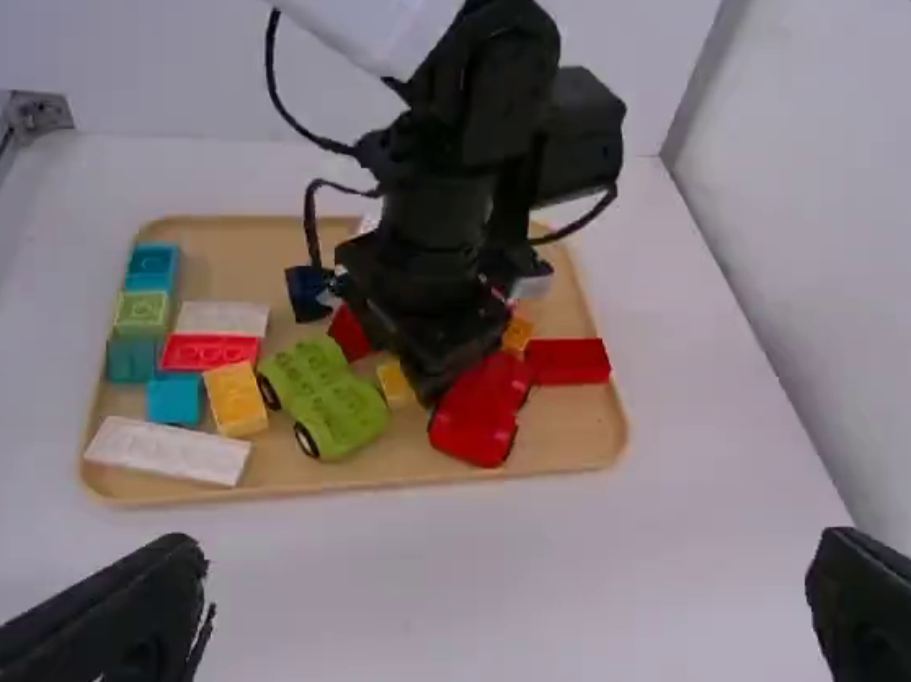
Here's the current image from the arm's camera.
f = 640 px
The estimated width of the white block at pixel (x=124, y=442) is 3.0 cm.
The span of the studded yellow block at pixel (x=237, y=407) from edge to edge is 3.2 cm.
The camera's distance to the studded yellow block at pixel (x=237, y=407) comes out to 43.5 cm.
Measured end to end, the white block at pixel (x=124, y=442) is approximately 9.7 cm.
